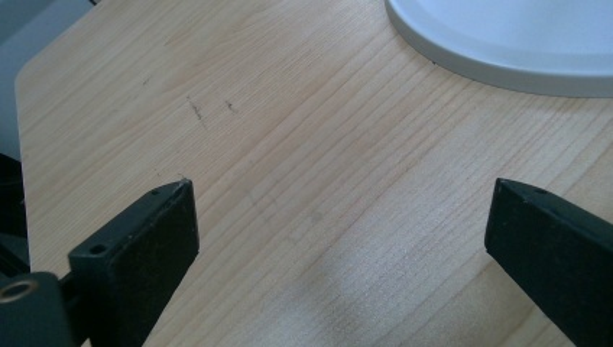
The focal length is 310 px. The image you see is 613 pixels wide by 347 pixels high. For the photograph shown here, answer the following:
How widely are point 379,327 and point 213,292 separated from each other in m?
0.082

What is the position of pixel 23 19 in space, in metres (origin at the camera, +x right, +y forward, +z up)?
(-0.943, 1.042, 0.514)

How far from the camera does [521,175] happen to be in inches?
5.00

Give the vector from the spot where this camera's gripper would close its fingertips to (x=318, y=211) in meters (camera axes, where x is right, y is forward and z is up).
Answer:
(-0.004, 0.040, -0.011)

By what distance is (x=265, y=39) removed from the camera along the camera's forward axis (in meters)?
0.225

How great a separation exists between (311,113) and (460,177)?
0.283ft

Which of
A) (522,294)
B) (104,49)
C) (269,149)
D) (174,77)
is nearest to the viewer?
(522,294)

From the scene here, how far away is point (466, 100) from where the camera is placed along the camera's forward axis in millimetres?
150

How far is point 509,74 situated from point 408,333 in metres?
0.119

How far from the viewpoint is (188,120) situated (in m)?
0.217

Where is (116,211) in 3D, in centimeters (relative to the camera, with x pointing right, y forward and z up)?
(-12.5, 20.4, -2.5)

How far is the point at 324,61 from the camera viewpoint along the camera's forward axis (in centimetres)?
19.5

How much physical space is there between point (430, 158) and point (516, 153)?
34 mm

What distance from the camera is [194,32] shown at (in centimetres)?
26.5

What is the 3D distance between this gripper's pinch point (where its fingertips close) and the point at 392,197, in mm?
42

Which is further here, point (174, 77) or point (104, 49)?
point (104, 49)

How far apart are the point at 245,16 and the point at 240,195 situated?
155mm

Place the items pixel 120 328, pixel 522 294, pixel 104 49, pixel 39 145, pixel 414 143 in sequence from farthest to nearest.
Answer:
pixel 104 49 → pixel 39 145 → pixel 414 143 → pixel 522 294 → pixel 120 328

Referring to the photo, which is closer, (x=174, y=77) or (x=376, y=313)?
(x=376, y=313)

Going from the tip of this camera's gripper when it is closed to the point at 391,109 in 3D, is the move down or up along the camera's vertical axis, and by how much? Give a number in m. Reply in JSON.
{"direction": "up", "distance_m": 0.041}

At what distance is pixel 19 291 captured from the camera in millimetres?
55

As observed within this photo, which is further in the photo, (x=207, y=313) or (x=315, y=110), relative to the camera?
(x=315, y=110)

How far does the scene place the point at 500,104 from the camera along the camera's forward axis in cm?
14.3

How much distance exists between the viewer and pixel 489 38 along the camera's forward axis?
14.8 cm

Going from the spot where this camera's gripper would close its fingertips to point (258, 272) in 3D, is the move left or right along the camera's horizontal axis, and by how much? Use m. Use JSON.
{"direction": "left", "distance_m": 0.033}

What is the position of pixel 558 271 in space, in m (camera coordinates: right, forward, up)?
(0.055, 0.068, -0.021)
